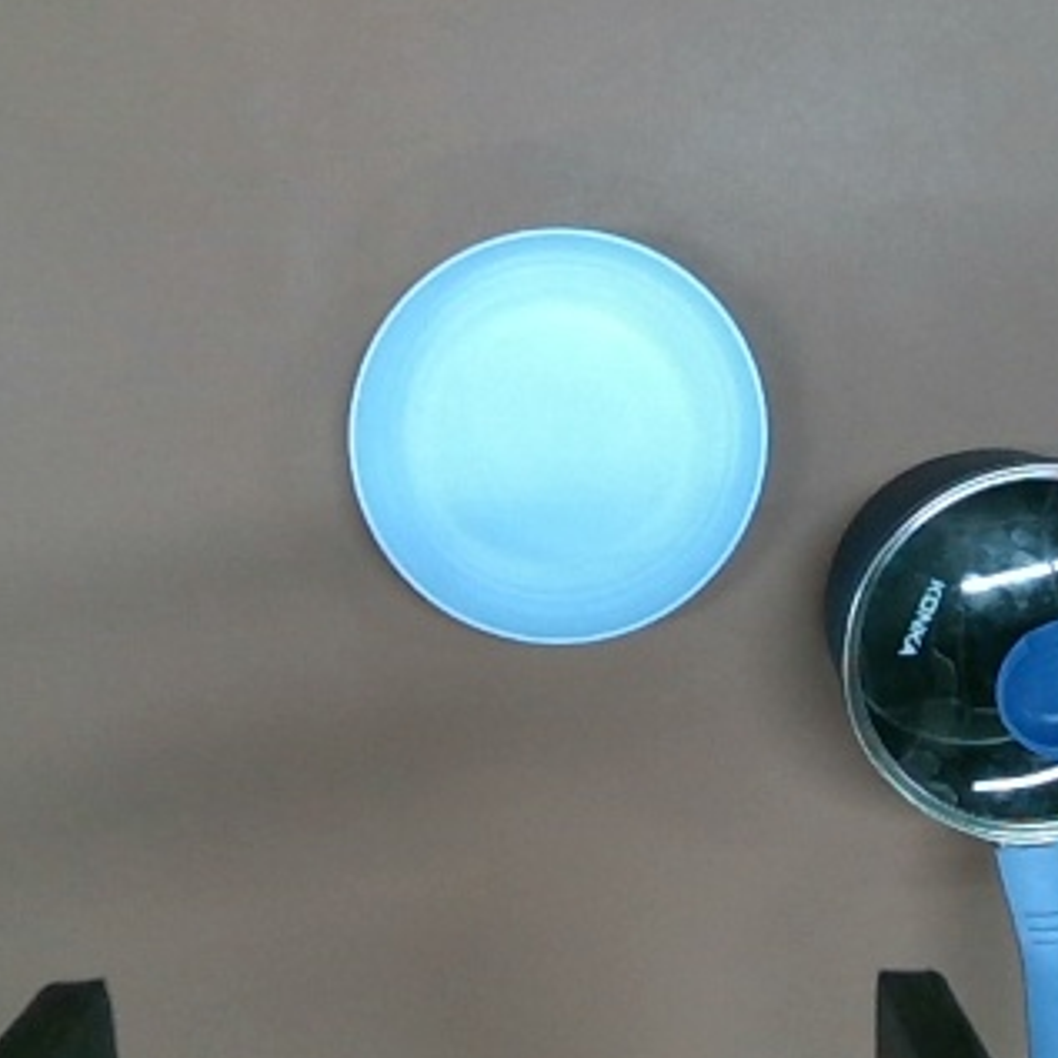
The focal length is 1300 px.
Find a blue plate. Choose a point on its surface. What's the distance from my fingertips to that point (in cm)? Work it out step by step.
Where the fingertips would meet: pixel (497, 999), depth ~ 16.4 cm
Blue plate: pixel (555, 398), depth ~ 63.2 cm
Forward = object depth - fingertip depth = 63.2 - 16.4 = 46.8 cm
Right of the fingertips ~ -0.2 cm
Down from the fingertips ~ -12.3 cm
Distance = sqrt(forward**2 + right**2 + down**2) = sqrt(46.8**2 + (-0.2)**2 + (-12.3)**2) = 48.4 cm
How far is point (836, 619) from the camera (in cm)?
59.1
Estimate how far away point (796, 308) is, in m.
0.627
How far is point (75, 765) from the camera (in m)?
0.668
